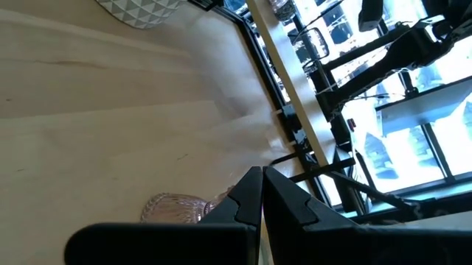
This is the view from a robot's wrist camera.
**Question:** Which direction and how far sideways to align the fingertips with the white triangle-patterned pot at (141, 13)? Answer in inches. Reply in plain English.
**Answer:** The lateral shift required before the jaws line up with the white triangle-patterned pot at (141, 13) is 5.2 inches to the left.

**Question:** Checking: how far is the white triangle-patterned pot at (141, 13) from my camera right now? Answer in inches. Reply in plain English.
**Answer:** The z-distance from the camera to the white triangle-patterned pot at (141, 13) is 11.7 inches.

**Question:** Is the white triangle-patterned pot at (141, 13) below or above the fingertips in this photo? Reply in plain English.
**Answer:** In the photo, the white triangle-patterned pot at (141, 13) is above the fingertips.

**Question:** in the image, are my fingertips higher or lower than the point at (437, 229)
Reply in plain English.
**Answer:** The fingertips are higher in the image.

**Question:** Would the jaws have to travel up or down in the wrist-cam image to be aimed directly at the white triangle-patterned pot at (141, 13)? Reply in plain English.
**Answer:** As shown by the wrist cam, the gripper reaches the white triangle-patterned pot at (141, 13) in aim by moving up.

